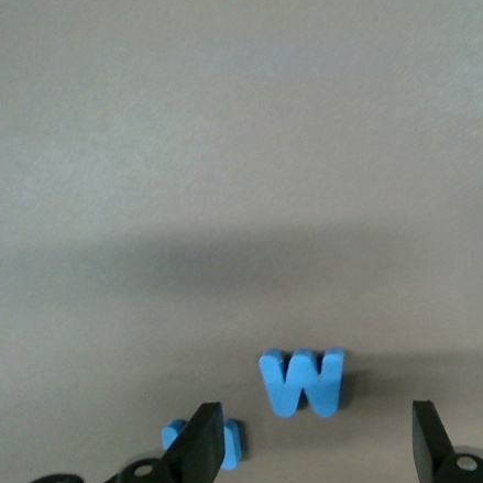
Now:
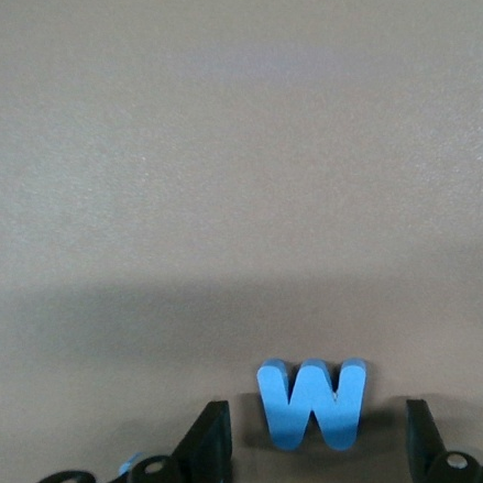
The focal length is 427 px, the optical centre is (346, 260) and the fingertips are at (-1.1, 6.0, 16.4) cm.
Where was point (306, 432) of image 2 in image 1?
[298, 406]
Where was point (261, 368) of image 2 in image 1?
[260, 357]
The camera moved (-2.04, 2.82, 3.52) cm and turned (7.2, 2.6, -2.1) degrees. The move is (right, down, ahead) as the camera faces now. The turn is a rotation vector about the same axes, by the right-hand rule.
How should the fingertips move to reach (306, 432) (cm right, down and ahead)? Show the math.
Match in image 1: (298, 406)
Lens distortion: small
Without the rotation = (298, 406) rotated by (-7.2, -2.6, 2.1) degrees = (268, 468)
Parallax in x = 268 - 306 = -38 px
Pixels from centre = 268 - 346 = -78 px
Depth = (focal length * move right - pixels from centre * move ahead) / parallax = (427 * (-2.04) - (-78) * 3.52) / (-38) = (-871.08 - (-274.56)) / (-38) = -596.52 / (-38) = 15.7 cm
Right of the camera = (x - centre x) * depth / focal length = (306 - 346) * 15.7 / 427 = -1.5 cm
Down from the camera = (y - centre y) * depth / focal length = (432 - 260) * 15.7 / 427 = 6.3 cm
Offset = (right, down, depth) - fingertips = (-1.5, 6.3, 15.7) - (-1.1, 6.0, 16.4) = (-0.4, 0.3, -0.7) cm
Is that point where the fingertips would close? yes
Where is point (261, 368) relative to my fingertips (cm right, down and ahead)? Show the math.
Match in image 1: (260, 357)
Lens distortion: small
Without the rotation = (260, 357) rotated by (-7.2, -2.6, 2.1) degrees = (231, 413)
Parallax in y = 413 - 368 = 45 px
Pixels from centre = 413 - 260 = 153 px
Depth = (focal length * move down - pixels from centre * move ahead) / parallax = (427 * 2.82 - 153 * 3.52) / 45 = (1204.14 - 538.56) / 45 = 665.58 / 45 = 14.8 cm
Right of the camera = (x - centre x) * depth / focal length = (261 - 346) * 14.8 / 427 = -2.9 cm
Down from the camera = (y - centre y) * depth / focal length = (368 - 260) * 14.8 / 427 = 3.7 cm
Offset = (right, down, depth) - fingertips = (-2.9, 3.7, 14.8) - (-1.1, 6.0, 16.4) = (-1.8, -2.3, -1.6) cm
Is that point where the fingertips would close? no
